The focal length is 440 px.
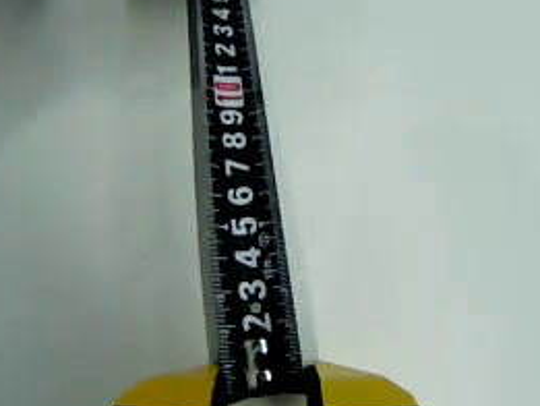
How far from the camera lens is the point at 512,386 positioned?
0.422 ft

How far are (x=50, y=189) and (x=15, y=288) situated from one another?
4.0 cm

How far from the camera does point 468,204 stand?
0.493 feet

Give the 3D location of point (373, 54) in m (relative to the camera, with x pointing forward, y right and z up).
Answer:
(0.170, 0.043, 0.060)

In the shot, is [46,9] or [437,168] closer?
[437,168]

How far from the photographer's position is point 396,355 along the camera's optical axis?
0.133 m

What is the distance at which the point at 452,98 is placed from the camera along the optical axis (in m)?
0.165

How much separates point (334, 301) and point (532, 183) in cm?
9.3

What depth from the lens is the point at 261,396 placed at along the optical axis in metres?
0.116

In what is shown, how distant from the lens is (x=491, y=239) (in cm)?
14.6

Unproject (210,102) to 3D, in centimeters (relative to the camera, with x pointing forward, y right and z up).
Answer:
(15.0, -2.1, 3.5)

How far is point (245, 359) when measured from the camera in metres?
0.119

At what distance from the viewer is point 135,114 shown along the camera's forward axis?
6.30 inches

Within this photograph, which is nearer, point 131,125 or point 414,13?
point 131,125

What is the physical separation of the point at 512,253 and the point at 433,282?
0.113 ft

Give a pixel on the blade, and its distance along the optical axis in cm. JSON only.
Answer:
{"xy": [238, 170], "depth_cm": 14.1}

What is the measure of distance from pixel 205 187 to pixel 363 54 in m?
0.086

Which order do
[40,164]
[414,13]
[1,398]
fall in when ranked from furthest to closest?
1. [414,13]
2. [40,164]
3. [1,398]
